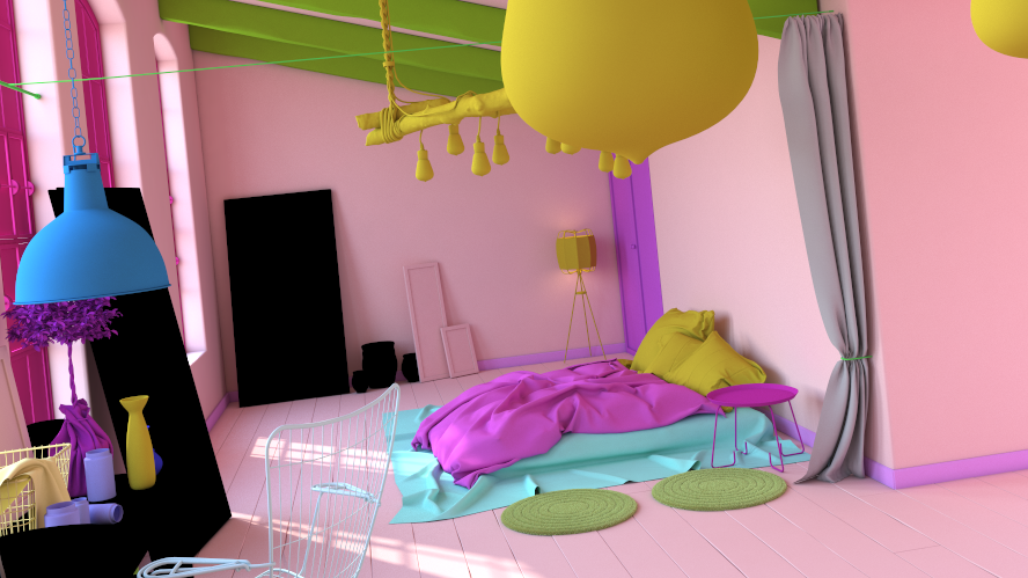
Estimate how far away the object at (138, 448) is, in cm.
440.1
